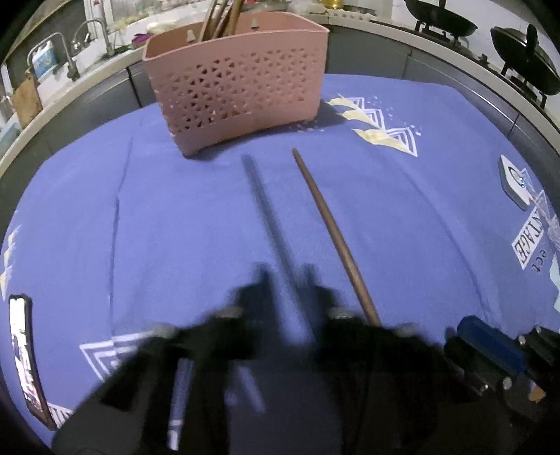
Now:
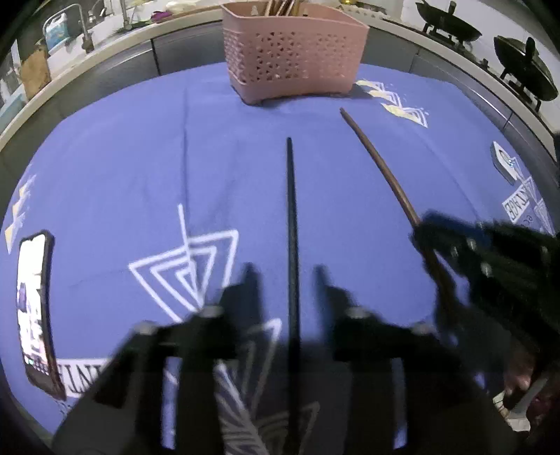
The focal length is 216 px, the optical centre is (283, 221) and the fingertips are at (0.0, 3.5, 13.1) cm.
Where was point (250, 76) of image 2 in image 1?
[176, 126]
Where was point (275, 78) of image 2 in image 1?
[208, 122]
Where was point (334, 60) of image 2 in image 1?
[284, 83]
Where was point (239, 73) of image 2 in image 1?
[166, 123]
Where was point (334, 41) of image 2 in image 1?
[282, 58]
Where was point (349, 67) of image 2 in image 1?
[308, 87]
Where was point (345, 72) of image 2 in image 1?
[304, 95]
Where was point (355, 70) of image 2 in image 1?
[318, 90]
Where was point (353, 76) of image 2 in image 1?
[316, 98]
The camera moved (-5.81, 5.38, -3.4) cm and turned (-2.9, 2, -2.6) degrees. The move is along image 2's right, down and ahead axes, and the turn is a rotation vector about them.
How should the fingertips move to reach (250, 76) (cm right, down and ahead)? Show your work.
In image 1: (176, 126)
Lens distortion: too large to triangulate
Estimated depth ≈ 18.2 cm
Right of the camera ≈ -3.4 cm
Down from the camera ≈ -14.8 cm
From the fingertips = (right, down, depth) - fingertips = (-3.4, -14.8, 18.2) - (0.0, 3.5, 13.1) = (-3.4, -18.3, 5.1) cm
Between the fingers? no
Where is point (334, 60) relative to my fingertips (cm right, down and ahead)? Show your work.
In image 1: (284, 83)
Lens distortion: too large to triangulate
Estimated depth ≈ 19.4 cm
Right of the camera ≈ 5.8 cm
Down from the camera ≈ -18.6 cm
From the fingertips = (right, down, depth) - fingertips = (5.8, -18.6, 19.4) - (0.0, 3.5, 13.1) = (5.8, -22.1, 6.3) cm
Between the fingers? no
